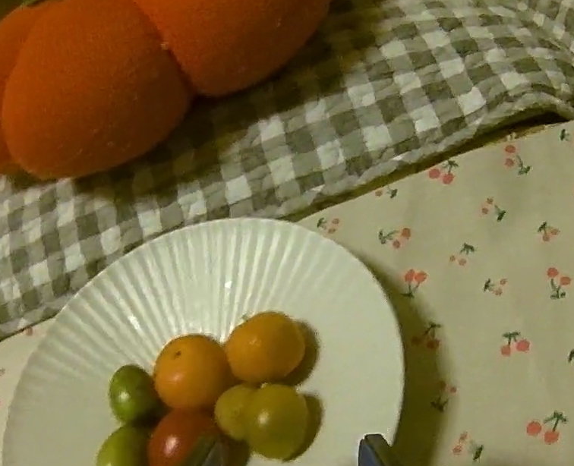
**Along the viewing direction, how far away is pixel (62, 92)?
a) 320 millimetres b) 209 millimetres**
a

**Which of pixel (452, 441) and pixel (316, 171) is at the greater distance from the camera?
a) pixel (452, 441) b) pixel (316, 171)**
b

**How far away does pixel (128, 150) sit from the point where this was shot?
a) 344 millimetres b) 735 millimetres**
a

